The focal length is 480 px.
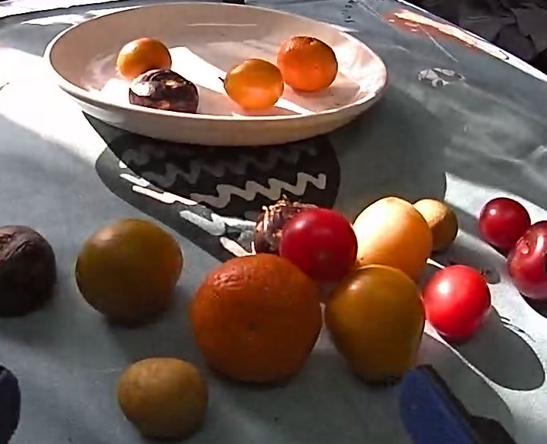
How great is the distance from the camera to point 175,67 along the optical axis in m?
0.367

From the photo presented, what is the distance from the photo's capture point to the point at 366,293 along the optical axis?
16.4 cm

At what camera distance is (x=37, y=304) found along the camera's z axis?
174 millimetres

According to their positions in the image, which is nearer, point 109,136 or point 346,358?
point 346,358

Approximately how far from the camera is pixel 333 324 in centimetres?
16.7

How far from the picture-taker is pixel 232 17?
437 millimetres

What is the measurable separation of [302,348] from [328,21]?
47.1 centimetres

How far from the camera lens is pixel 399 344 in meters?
0.160

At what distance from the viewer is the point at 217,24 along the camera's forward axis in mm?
433

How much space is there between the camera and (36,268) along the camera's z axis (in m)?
0.171

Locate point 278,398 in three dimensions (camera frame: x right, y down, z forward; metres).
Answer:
(0.003, 0.063, 0.162)

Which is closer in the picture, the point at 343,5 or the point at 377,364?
the point at 377,364

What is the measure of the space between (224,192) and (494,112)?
0.260 metres

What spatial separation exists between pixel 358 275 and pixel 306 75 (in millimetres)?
204

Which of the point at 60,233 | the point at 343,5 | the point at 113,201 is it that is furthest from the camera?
the point at 343,5

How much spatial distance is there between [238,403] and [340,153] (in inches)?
7.41

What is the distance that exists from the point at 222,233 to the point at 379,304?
0.305 ft

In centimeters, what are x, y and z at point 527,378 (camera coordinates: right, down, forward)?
(11.4, 6.6, 17.9)

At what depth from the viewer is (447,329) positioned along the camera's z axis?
0.184 metres

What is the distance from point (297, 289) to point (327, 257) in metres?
0.022

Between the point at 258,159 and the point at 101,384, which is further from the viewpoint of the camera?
the point at 258,159

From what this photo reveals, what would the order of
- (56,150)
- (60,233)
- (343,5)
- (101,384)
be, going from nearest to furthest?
(101,384)
(60,233)
(56,150)
(343,5)

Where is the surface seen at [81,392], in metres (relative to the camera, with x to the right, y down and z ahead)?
(-0.067, 0.061, 0.151)
